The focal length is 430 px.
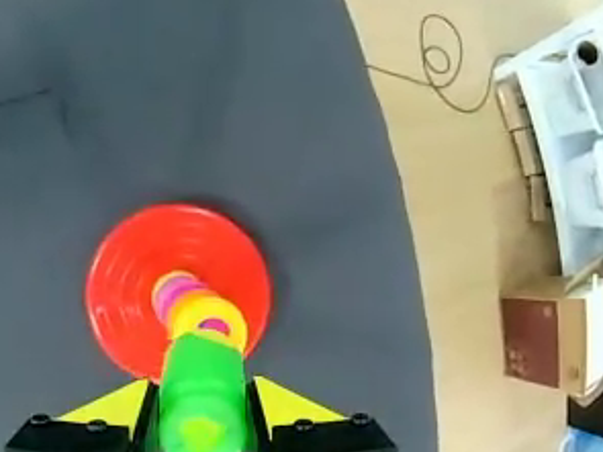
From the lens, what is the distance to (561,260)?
4.741 feet

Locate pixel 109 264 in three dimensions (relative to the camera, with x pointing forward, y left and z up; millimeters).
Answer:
(364, 173, -36)

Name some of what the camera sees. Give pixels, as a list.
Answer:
- green cylinder (201,401)

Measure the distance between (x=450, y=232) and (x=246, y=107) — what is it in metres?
1.11

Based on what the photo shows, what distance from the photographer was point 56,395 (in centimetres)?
35.1

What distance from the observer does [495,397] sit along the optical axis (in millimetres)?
1418

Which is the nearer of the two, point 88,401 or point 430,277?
point 88,401

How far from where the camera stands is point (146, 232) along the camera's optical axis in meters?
0.37

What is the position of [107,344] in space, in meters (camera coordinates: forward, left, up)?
(0.358, 0.175, -0.110)

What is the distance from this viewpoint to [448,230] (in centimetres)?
137.6

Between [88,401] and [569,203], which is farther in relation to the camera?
[569,203]

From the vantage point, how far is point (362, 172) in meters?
0.46

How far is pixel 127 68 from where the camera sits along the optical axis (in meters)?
0.39

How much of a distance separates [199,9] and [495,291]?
1.37m

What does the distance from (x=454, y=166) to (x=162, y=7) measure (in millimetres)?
1198

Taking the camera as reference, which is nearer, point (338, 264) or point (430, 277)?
point (338, 264)

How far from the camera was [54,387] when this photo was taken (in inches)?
13.81

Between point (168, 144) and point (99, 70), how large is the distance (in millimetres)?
109
